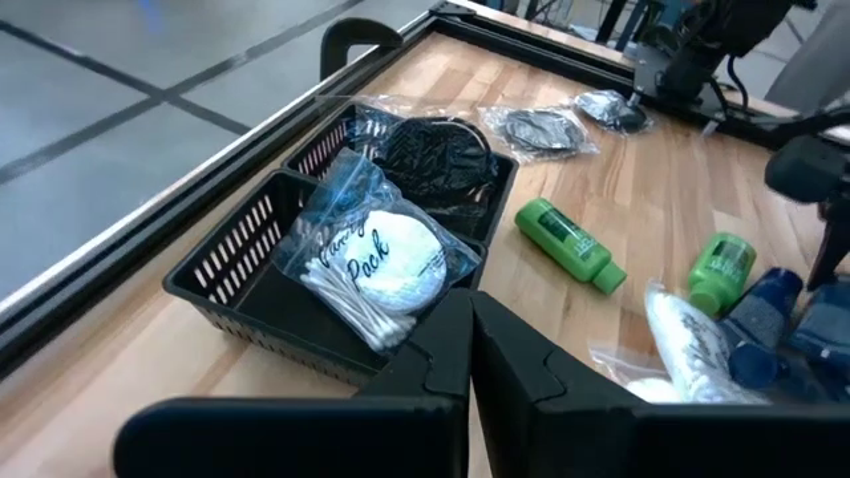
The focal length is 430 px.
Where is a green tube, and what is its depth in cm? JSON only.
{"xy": [553, 231], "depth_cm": 36.1}
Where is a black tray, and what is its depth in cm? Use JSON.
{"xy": [249, 299], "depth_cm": 28.8}
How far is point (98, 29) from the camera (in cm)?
237.8
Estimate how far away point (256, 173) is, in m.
0.370
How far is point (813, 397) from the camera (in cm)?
30.8
